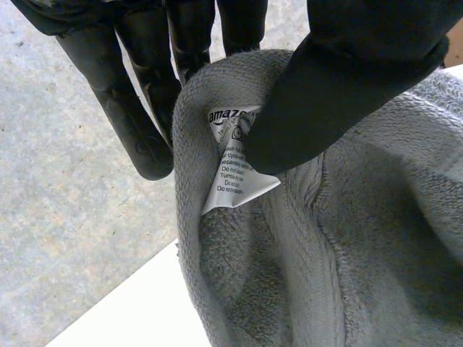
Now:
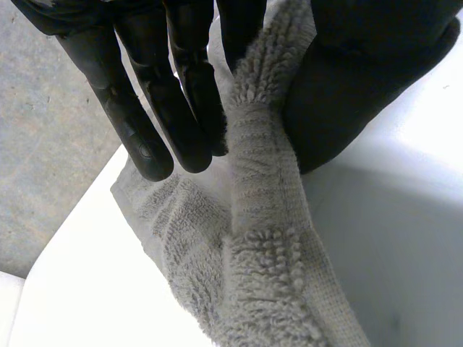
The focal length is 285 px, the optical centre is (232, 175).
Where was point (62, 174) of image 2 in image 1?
[62, 297]
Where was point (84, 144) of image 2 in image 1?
[94, 272]
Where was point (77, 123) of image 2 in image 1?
[97, 251]
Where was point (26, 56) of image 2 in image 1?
[78, 189]
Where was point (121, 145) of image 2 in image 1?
[128, 278]
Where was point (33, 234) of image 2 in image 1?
out of view
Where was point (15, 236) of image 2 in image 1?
out of view
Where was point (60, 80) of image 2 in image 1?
[97, 212]
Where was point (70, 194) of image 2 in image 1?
[61, 319]
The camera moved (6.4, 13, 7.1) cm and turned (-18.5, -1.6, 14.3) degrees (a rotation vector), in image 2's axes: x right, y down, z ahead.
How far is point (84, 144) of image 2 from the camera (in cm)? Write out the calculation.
Same point in image 1: (94, 272)
Lens distortion: small
With the camera's turn undone = (94, 272) rotated by (18.5, 1.6, -14.3) degrees = (128, 204)
Disparity in y = 204 − 144 = 60 px
Pixels from centre = 204 − 175 = 29 px
Depth = (focal length × move down − pixels from centre × move ahead) ÷ disparity = (285 × 13 − 29 × 7.1) ÷ 60 = (3705 − 205.9) ÷ 60 = 3499.1 ÷ 60 = 58.3 cm
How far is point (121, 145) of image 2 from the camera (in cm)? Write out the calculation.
Same point in image 1: (128, 278)
Lens distortion: small
With the camera's turn undone = (128, 278) rotated by (18.5, 1.6, -14.3) degrees = (159, 202)
Disparity in y = 202 − 145 = 57 px
Pixels from centre = 202 − 175 = 27 px
Depth = (focal length × move down − pixels from centre × move ahead) ÷ disparity = (285 × 13 − 27 × 7.1) ÷ 57 = (3705 − 191.7) ÷ 57 = 3513.3 ÷ 57 = 61.6 cm
